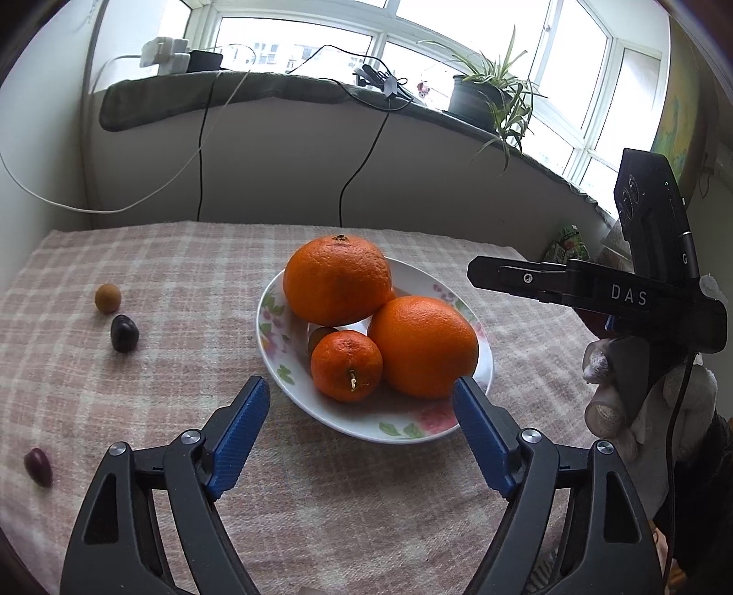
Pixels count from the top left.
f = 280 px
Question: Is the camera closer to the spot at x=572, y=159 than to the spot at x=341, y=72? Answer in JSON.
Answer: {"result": false}

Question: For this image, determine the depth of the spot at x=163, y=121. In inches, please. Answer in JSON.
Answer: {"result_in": 10.9}

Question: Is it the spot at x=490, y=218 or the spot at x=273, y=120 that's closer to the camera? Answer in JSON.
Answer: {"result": "spot at x=273, y=120"}

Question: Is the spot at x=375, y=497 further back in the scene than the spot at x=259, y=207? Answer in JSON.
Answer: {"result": false}

